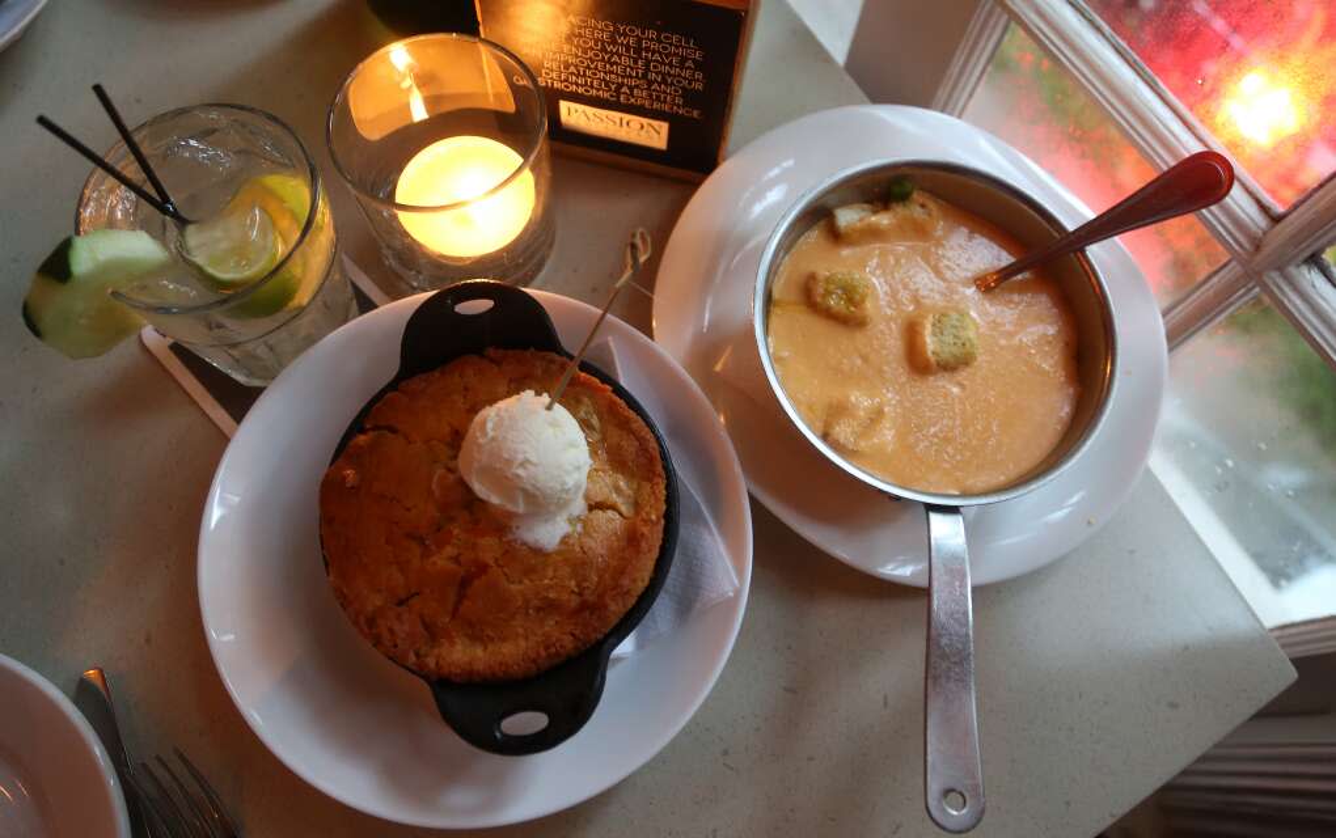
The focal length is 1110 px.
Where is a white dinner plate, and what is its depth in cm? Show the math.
Location: (363, 689)
Opposite edges: (199, 572), (732, 637)
Span in the image = √((732 - 199)² + (637 - 572)²) = 537 px
Real span ≈ 22.5 cm
Depth = focal length · real span / span in the image = 1110 · 22.5 / 537 = 46.5 cm
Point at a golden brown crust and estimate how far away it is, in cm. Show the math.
Location: (468, 551)
Opposite edges: (326, 554), (663, 500)
Span in the image = √((663 - 326)² + (554 - 500)²) = 341 px
Real span ≈ 13.9 cm
Depth = focal length · real span / span in the image = 1110 · 13.9 / 341 = 45.2 cm
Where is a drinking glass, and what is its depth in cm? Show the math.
Location: (203, 193)
Opposite edges: (163, 115), (291, 359)
Span in the image = √((291 - 163)² + (359 - 115)²) = 276 px
Real span ≈ 12.3 cm
Depth = focal length · real span / span in the image = 1110 · 12.3 / 276 = 49.5 cm
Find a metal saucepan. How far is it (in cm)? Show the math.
Location: (945, 508)
Opposite edges: (950, 166), (965, 829)
Span in the image = √((965 - 950)² + (829 - 166)²) = 663 px
Real span ≈ 28.8 cm
Depth = focal length · real span / span in the image = 1110 · 28.8 / 663 = 48.2 cm
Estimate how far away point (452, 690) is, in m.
0.421
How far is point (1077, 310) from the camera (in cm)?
53.4
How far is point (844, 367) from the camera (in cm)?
51.6
